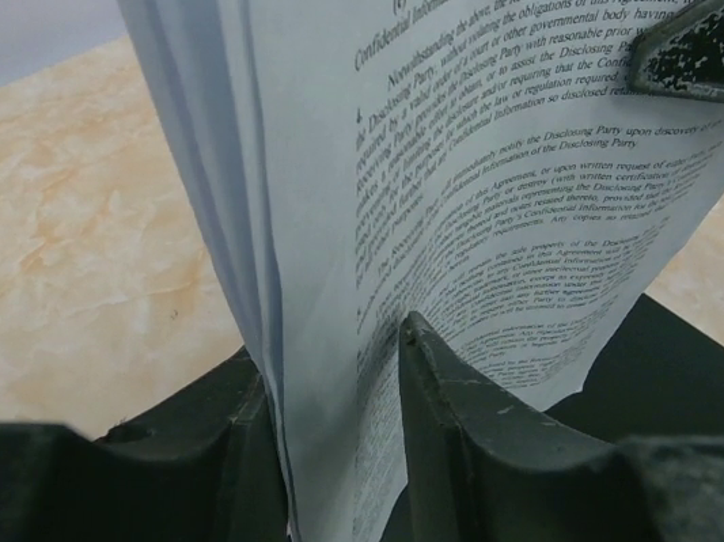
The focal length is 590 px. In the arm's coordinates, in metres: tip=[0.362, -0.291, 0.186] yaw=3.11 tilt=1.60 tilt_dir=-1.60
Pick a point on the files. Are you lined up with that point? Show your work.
Files: pixel (469, 128)
Where the gripper would land, going straight down: (346, 326)
Gap right in the picture ≈ 0.025 m
Gap up in the picture ≈ 0.026 m
Picture right, in the arm's axes = (cos(yaw), sin(yaw)) = (cos(3.11), sin(3.11)) = (-1.000, 0.032)
Picture up, in the arm's axes = (-sin(yaw), cos(yaw)) = (-0.032, -1.000)
Move = gap right * picture right + gap up * picture up = 0.025 * (-1.000, 0.032) + 0.026 * (-0.032, -1.000) = (-0.026, -0.025) m
Target = tip + move = (0.362, -0.291) + (-0.026, -0.025) = (0.336, -0.316) m
Length of the move = sqrt((-0.026)^2 + (-0.025)^2) = 0.036 m
Lined up (within 0.02 m)? 0.036 >= 0.02, so no
